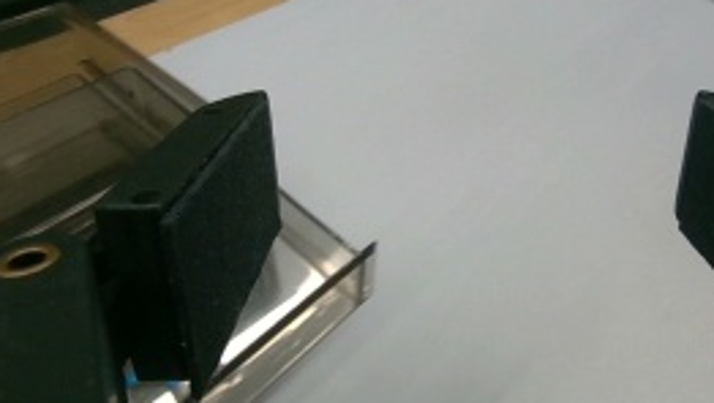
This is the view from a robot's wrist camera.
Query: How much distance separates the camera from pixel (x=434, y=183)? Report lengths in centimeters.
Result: 34.6 centimeters.
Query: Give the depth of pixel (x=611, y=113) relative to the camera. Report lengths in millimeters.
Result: 387 millimeters.
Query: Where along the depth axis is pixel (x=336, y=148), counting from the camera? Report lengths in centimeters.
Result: 36.7 centimeters.
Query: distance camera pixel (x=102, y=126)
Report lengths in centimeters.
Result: 29.5 centimeters.
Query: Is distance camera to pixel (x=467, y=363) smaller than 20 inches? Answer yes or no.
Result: Yes.
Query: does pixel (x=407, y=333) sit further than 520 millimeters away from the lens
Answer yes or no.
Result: No.
